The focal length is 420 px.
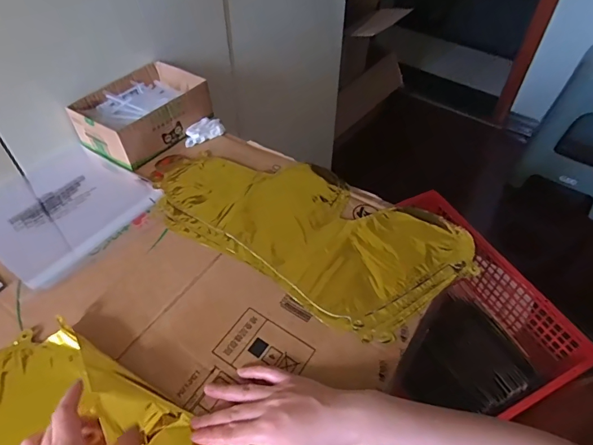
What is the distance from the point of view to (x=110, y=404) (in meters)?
0.39

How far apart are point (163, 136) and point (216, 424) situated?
44.2 cm

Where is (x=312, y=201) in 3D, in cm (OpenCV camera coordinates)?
(2.2, -2.9, 58.1)

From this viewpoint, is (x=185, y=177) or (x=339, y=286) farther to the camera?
(x=185, y=177)

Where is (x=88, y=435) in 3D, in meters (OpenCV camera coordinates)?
(-0.192, 0.197, 0.387)

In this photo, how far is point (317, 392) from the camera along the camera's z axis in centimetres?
38.3

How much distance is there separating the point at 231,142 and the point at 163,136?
108mm

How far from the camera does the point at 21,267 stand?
51.6 cm

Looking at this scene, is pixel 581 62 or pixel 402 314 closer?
pixel 402 314

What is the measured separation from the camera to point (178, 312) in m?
0.48

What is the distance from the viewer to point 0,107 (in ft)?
2.01

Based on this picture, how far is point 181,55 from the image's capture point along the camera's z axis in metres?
0.78

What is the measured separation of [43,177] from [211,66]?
38.6cm

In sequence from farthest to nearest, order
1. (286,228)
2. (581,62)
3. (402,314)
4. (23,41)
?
(581,62) → (23,41) → (286,228) → (402,314)

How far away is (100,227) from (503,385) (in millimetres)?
664

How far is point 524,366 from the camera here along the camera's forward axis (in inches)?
28.06

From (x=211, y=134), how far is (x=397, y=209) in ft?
1.06

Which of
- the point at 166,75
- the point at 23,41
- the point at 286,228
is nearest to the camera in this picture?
the point at 286,228

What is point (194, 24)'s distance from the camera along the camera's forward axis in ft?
2.54

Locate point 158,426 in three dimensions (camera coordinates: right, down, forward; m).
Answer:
(-0.128, 0.189, 0.387)

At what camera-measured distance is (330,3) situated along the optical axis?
1222mm

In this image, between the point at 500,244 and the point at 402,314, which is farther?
the point at 500,244

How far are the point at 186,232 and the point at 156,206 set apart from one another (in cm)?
7.4
